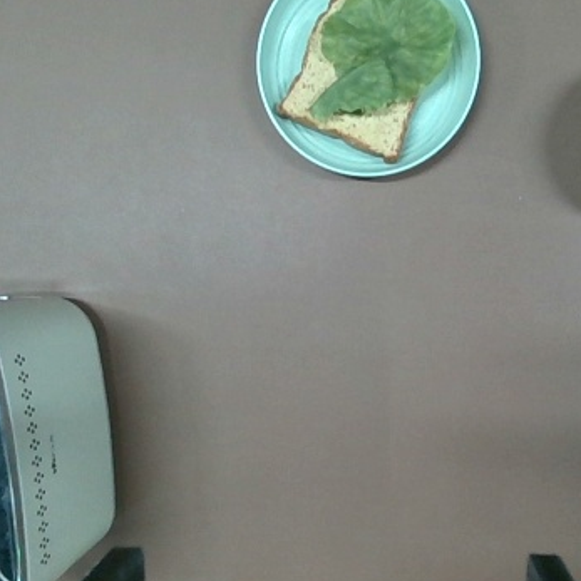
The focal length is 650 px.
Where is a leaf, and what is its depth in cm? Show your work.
Position in the image: (389, 39)
Endpoints: (333, 15), (414, 96)
Size in pixels = sqrt((414 - 333)**2 + (96 - 15)**2) = 115 px
True size ~ 10.2 cm
Distance from the camera = focal length * true size / size in pixels = 650 * 10.2 / 115 = 57.7 cm
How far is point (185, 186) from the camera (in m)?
0.61
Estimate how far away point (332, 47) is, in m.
0.57
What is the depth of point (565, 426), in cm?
62.5
